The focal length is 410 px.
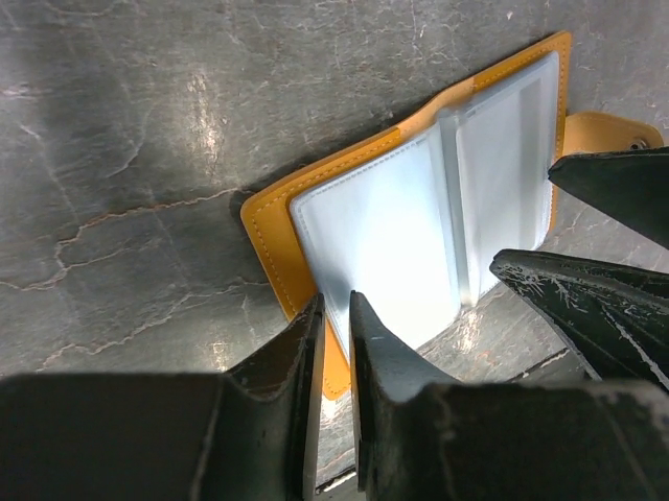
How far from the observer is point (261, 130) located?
117 mm

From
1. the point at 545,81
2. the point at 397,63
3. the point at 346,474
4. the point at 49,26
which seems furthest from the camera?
the point at 346,474

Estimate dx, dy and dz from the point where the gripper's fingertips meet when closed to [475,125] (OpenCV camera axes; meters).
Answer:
(0.051, -0.066, 0.001)

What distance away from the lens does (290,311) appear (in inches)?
5.63

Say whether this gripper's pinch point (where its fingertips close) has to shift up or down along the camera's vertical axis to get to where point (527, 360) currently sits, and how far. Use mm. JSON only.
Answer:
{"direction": "down", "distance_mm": 60}

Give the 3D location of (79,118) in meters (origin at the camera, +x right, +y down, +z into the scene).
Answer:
(-0.059, -0.030, 0.092)

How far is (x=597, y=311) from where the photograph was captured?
13.8 centimetres

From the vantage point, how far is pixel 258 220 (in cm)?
12.2

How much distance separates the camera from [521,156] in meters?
0.175

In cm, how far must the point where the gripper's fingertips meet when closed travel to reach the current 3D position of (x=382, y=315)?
2.5

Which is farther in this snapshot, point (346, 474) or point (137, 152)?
point (346, 474)

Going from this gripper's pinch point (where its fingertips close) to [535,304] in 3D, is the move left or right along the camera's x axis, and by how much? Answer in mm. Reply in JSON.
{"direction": "right", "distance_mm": 76}

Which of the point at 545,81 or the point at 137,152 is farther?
the point at 545,81

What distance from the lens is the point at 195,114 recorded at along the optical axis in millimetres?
105

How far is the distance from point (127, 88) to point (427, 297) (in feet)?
0.436

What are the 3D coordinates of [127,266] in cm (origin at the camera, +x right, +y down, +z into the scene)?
(-5.8, 0.4, 11.1)

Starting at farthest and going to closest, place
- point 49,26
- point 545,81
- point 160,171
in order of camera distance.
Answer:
point 545,81 > point 160,171 > point 49,26

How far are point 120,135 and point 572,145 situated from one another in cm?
20.1

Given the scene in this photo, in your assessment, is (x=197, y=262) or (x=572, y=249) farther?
(x=572, y=249)

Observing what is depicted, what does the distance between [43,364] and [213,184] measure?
0.066m

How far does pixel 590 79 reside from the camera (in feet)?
0.655

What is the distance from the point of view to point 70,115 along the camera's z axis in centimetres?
9.0

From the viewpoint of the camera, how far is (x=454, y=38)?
0.466 feet

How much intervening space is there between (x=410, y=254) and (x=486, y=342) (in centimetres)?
12.0

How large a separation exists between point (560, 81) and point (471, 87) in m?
0.057

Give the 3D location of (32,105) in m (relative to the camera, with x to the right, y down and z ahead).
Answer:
(-0.065, -0.031, 0.086)

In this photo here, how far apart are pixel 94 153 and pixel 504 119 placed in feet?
0.462
